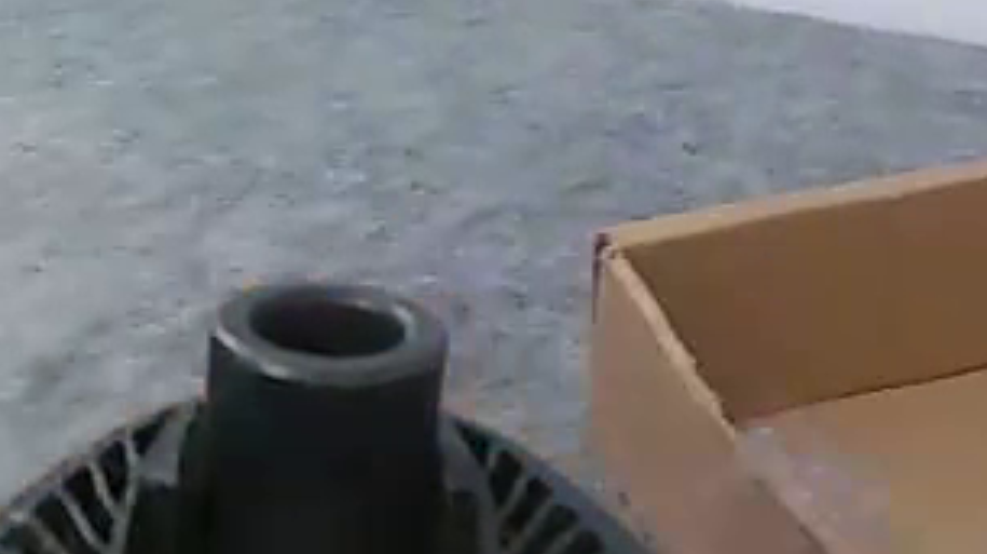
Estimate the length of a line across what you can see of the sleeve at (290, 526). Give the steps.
True span ~ 1.9 cm
Endpoints: (189, 521), (438, 534)
Span in pixels = sqrt((438 - 189)**2 + (534 - 521)**2) = 249 px
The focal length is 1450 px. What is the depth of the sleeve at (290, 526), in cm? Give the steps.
Depth = focal length * true span / span in pixels = 1450 * 1.9 / 249 = 11.1 cm
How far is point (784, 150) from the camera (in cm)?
37.4
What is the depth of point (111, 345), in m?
0.298
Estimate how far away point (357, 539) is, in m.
0.108
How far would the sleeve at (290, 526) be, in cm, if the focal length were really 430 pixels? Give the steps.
Depth = focal length * true span / span in pixels = 430 * 1.9 / 249 = 3.3 cm
